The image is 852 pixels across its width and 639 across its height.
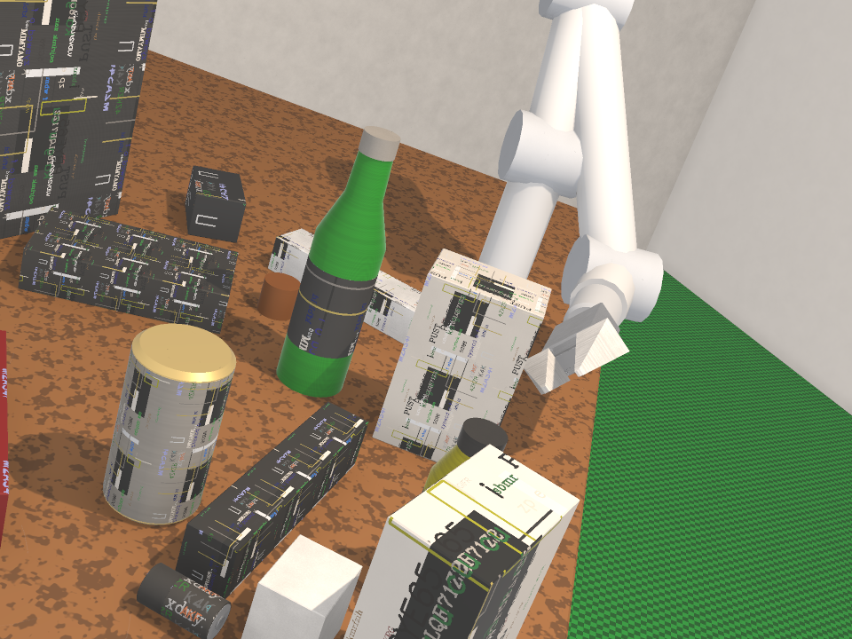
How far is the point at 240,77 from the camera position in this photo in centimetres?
318.2

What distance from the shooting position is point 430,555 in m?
0.49

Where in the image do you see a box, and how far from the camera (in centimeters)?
(269, 500), 67.3 centimeters

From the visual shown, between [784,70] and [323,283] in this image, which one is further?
[784,70]

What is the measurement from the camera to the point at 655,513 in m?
2.69

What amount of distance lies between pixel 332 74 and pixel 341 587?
2893 mm

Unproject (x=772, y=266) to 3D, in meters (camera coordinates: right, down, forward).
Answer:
(1.327, -0.202, 3.939)

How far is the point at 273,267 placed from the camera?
1.06m

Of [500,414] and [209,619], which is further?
[500,414]

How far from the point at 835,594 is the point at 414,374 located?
2.18m

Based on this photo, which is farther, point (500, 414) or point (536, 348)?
point (536, 348)

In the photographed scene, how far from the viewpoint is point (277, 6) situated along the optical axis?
3116 millimetres

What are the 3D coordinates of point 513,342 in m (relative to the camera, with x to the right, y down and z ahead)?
(0.067, 0.017, 0.793)

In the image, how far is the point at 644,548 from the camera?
2.53 metres

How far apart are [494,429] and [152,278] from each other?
38.4 centimetres

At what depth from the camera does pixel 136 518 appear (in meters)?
0.67

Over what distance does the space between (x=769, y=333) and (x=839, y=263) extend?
392 mm

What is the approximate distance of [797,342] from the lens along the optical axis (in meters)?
3.84
